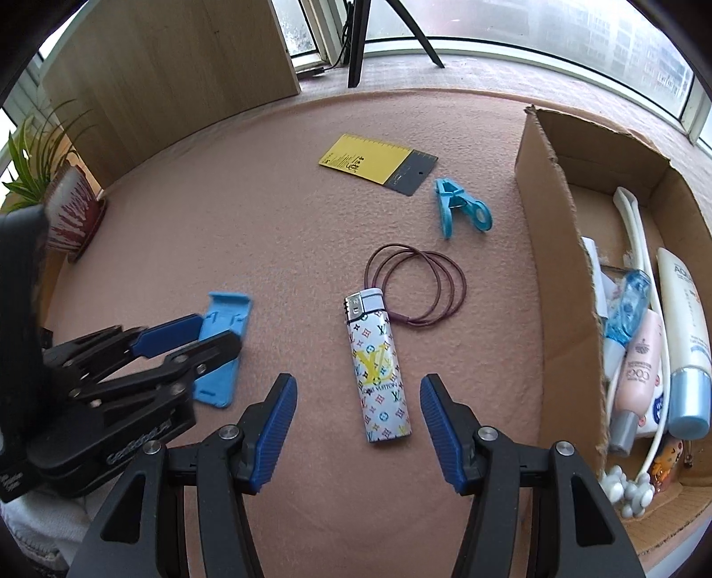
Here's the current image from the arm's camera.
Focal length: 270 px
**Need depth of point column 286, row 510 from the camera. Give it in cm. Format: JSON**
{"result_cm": 12.4}

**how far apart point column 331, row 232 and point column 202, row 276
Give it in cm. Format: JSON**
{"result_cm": 11.2}

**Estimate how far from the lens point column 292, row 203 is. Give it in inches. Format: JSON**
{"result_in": 7.9}

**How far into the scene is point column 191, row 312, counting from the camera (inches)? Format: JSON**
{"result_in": 7.3}

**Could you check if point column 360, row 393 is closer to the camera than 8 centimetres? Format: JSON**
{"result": false}

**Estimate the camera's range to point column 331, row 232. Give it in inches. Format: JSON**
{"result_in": 7.2}

